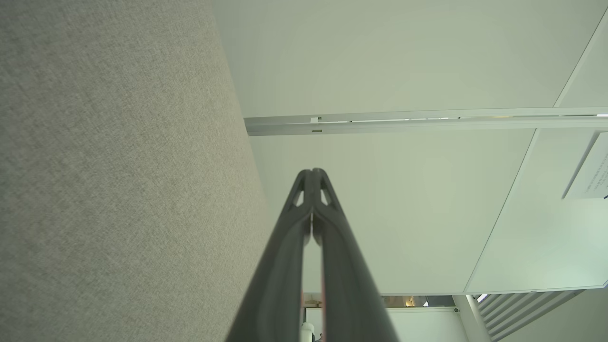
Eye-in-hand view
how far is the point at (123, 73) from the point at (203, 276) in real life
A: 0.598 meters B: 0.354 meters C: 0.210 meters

C

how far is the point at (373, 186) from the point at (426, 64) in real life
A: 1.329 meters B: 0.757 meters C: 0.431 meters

C

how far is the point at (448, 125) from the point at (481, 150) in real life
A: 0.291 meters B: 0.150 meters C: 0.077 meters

B

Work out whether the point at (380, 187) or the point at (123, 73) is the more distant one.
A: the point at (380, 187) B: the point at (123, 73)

A

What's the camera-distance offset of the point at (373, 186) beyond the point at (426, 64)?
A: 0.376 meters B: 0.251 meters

B

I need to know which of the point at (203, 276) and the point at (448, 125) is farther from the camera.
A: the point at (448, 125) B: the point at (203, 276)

A

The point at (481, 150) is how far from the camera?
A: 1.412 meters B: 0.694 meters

B

